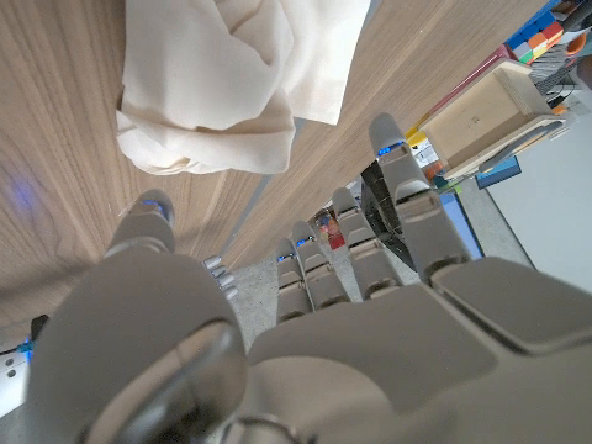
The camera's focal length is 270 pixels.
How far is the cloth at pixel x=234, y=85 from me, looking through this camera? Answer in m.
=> Approx. 0.16 metres
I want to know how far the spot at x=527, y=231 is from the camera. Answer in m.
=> Approx. 1.96 metres
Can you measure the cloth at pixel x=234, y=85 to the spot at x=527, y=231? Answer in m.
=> Approx. 2.35 metres
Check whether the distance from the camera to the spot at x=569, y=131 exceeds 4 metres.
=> No
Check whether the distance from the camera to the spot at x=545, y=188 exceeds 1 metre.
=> Yes
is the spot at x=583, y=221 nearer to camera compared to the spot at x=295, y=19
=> No
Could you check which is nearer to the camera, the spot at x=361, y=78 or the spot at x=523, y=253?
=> The spot at x=361, y=78
